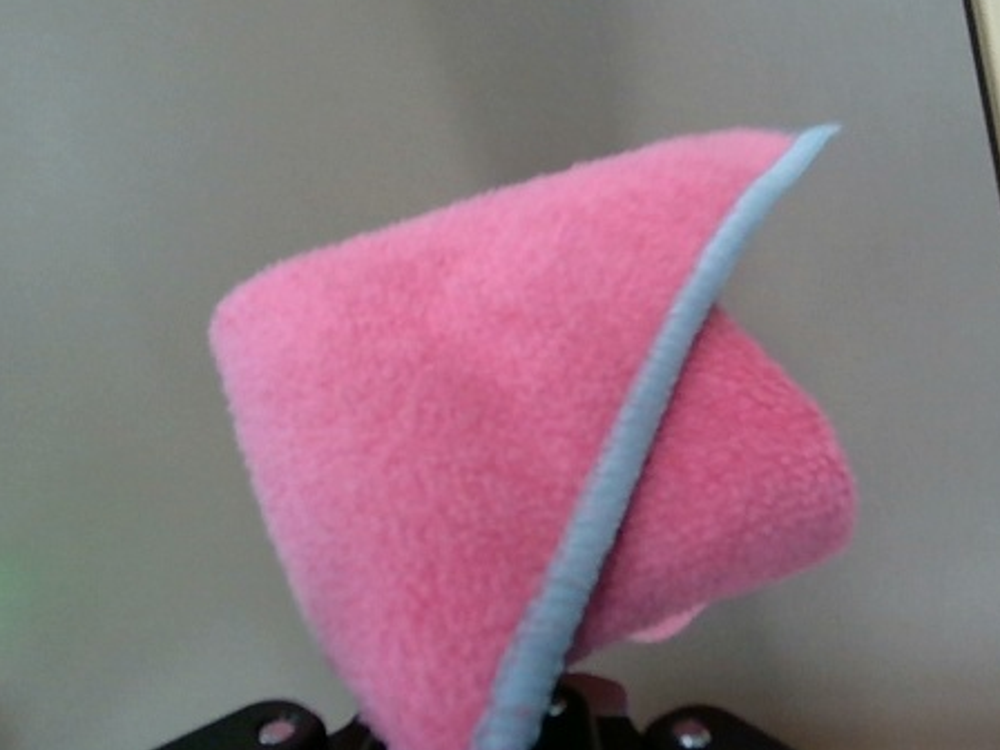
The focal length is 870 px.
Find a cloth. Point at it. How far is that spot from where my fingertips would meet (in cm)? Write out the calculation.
Where the fingertips would meet: pixel (515, 639), depth: about 16.4 cm
Cloth: pixel (481, 434), depth: about 12.1 cm
Forward = object depth - fingertip depth = 12.1 - 16.4 = -4.3 cm
Right of the fingertips: about -0.2 cm
Down from the fingertips: about -4.4 cm
Total distance = sqrt(forward^2 + right^2 + down^2) = sqrt((-4.3)^2 + (-0.2)^2 + (-4.4)^2) = 6.2 cm
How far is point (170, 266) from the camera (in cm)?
43.1
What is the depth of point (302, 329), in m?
0.131
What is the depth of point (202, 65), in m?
0.406
